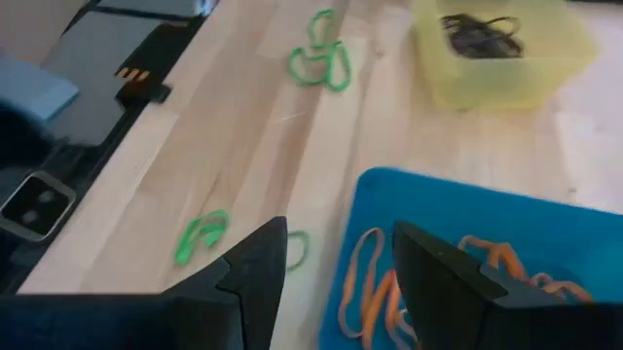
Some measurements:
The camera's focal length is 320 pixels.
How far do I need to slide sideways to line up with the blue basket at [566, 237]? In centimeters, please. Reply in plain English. Around 15.6 cm to the right.
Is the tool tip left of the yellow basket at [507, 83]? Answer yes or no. yes
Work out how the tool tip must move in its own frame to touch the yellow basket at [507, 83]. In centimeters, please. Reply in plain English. Move 16.4 cm to the right, 3.6 cm up and 19.9 cm forward.
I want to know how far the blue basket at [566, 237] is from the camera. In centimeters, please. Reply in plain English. Somewhere near 20.6 cm.
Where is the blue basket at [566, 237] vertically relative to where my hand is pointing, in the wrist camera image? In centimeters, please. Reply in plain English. 5.4 cm down in the tool frame.
